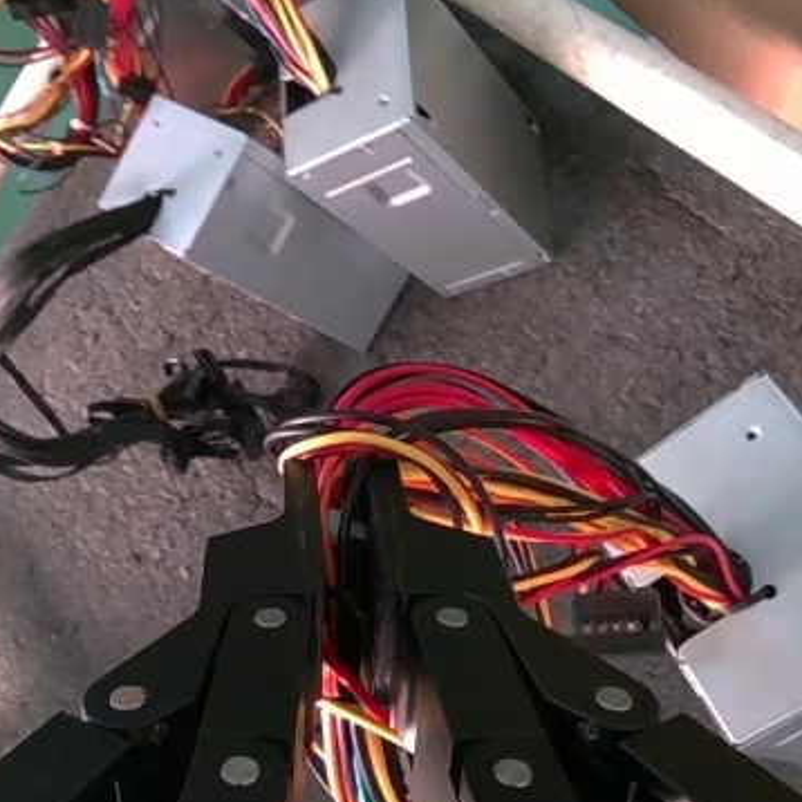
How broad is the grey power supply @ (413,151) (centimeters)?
16.8 centimeters

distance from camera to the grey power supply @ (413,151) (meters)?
0.416 meters

